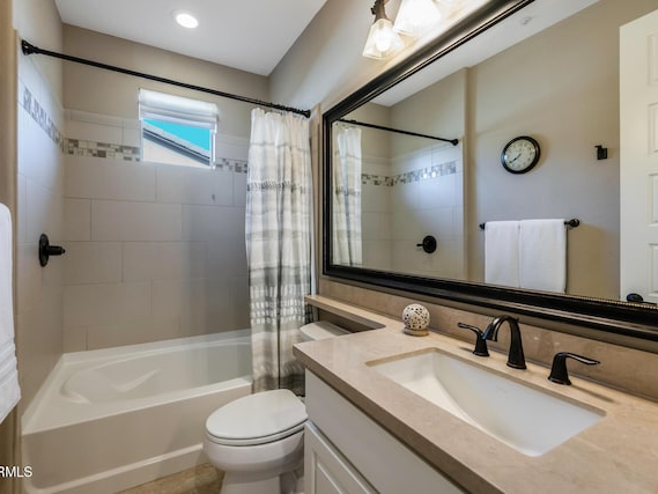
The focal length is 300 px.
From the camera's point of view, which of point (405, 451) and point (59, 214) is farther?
point (59, 214)

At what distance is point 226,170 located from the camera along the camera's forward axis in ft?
8.10

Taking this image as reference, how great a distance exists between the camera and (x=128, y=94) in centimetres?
214

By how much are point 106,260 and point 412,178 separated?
2.10 meters

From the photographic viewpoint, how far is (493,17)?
100cm

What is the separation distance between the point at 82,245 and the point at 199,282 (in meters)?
0.80

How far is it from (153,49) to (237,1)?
2.86ft

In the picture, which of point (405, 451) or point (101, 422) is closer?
point (405, 451)

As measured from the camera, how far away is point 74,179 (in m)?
2.00

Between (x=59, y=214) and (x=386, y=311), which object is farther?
(x=59, y=214)

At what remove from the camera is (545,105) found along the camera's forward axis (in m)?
0.92

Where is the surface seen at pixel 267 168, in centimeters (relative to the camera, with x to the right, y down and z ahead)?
(-38, -48, 181)

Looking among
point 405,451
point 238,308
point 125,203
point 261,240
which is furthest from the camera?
point 238,308

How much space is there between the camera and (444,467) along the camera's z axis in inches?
20.0

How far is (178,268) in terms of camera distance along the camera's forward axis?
2306mm

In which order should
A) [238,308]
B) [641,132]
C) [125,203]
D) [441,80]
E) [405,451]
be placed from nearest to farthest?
1. [405,451]
2. [641,132]
3. [441,80]
4. [125,203]
5. [238,308]

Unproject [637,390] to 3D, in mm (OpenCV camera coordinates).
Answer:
(683, 318, 692)

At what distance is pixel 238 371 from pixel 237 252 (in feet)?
3.13

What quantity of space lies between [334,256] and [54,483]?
171 cm

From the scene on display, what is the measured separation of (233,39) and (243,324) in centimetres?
218

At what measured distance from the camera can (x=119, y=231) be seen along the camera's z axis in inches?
83.3

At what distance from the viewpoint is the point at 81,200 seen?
201 centimetres

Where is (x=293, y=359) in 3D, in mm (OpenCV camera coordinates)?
(-229, 702, 1883)
